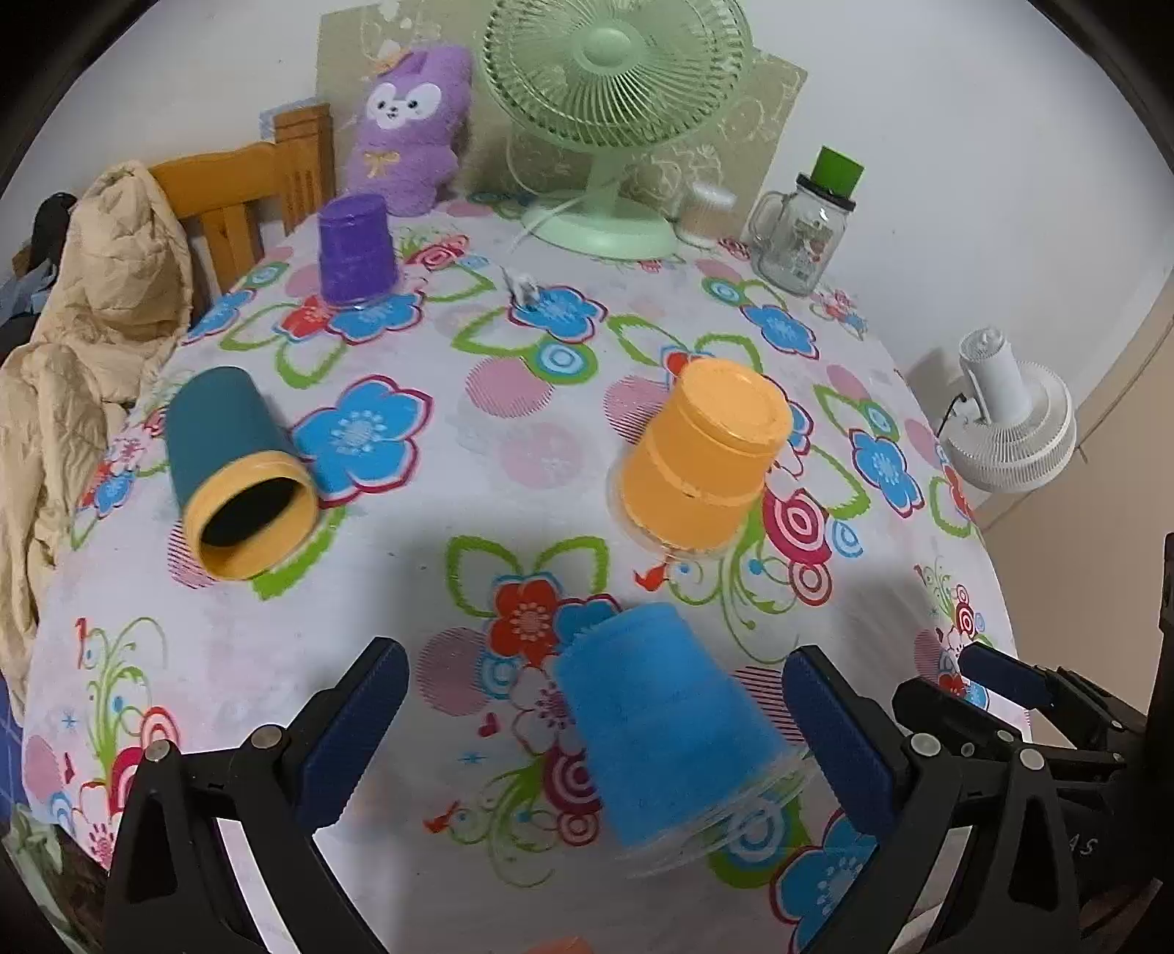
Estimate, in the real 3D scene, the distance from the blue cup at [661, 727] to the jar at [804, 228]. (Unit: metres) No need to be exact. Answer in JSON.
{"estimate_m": 0.50}
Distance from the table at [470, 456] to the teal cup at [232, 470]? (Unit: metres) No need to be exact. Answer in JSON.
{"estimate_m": 0.12}
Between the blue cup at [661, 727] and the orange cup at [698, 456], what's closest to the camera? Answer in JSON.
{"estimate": "blue cup"}
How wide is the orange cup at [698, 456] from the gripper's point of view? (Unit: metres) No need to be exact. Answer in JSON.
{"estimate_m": 0.06}
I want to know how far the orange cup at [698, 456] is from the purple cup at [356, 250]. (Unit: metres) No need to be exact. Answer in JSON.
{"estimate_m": 0.28}
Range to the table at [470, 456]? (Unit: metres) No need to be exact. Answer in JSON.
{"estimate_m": 0.23}
